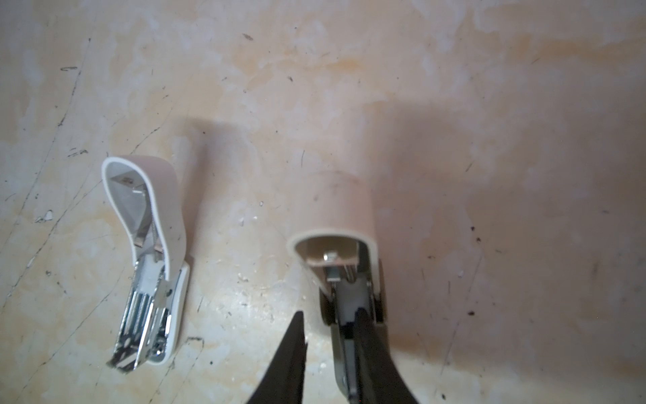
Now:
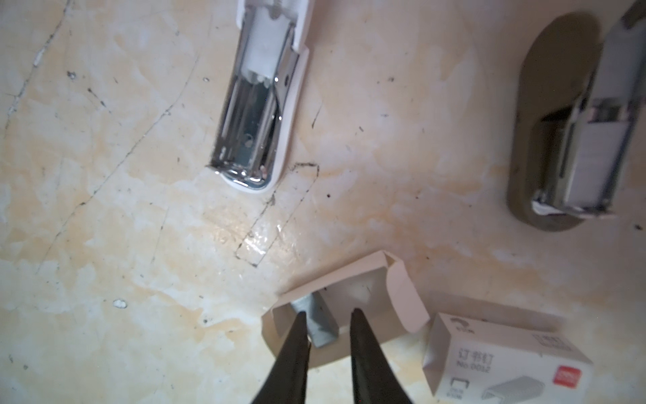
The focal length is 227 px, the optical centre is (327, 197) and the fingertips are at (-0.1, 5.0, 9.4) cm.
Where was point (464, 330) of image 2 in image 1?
out of view
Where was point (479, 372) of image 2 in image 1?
out of view
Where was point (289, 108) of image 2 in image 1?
[175, 305]
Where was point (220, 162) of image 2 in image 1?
[126, 348]
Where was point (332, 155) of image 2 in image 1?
[212, 332]
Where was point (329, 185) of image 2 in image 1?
[211, 354]
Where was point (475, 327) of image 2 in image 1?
out of view
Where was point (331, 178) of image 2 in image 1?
[212, 349]
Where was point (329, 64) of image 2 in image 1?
[206, 269]
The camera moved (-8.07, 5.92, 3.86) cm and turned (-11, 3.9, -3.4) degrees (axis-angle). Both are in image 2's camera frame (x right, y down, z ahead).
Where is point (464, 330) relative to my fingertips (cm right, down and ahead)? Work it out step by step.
In image 1: out of view, so can't triangulate
Depth by eye: about 9.4 cm
Right of the camera: about 5.7 cm
Down from the camera: about 5.2 cm
From the fingertips = (right, down, depth) - fingertips = (5.7, 5.2, 9.4) - (-0.1, 5.0, 9.4) = (5.8, 0.2, 0.0) cm
Would closing now pinch that exact spot? no
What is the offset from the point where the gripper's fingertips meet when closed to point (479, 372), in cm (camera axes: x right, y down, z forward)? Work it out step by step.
In image 1: out of view, so can't triangulate
Depth by eye: about 9.0 cm
Right of the camera: about 6.1 cm
Down from the camera: about 6.6 cm
From the fingertips = (right, down, depth) - fingertips = (6.1, 6.6, 9.0) - (-0.1, 5.0, 9.4) = (6.2, 1.6, -0.4) cm
Would closing now pinch that exact spot? no
